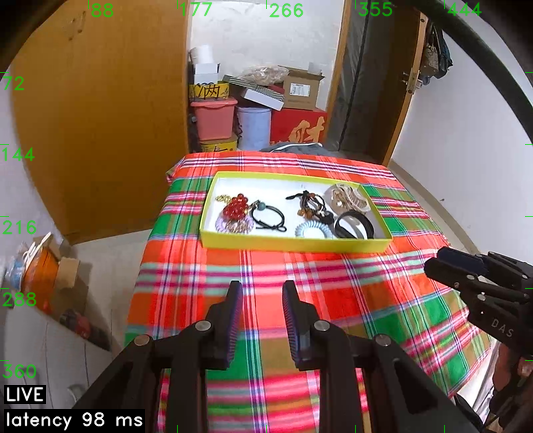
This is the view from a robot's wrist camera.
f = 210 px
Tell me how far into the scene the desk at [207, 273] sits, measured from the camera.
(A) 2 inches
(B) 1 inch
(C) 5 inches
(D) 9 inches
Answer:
D
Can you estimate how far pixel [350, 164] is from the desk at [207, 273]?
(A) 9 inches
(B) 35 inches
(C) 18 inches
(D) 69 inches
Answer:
C
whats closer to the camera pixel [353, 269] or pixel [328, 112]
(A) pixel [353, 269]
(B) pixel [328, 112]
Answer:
A
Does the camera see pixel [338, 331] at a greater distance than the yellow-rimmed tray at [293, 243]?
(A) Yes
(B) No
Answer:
B
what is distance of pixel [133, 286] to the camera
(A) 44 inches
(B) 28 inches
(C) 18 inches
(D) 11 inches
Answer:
B
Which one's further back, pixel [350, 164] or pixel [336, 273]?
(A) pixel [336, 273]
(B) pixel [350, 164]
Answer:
B
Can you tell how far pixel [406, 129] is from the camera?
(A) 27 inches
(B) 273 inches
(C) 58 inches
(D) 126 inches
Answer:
C
